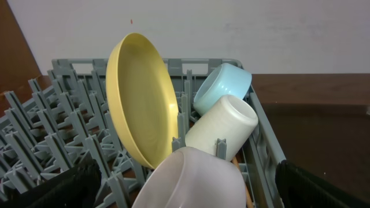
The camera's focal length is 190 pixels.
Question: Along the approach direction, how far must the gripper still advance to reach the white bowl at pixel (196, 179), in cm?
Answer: 2.6 cm.

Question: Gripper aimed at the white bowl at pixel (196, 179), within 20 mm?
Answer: Nope.

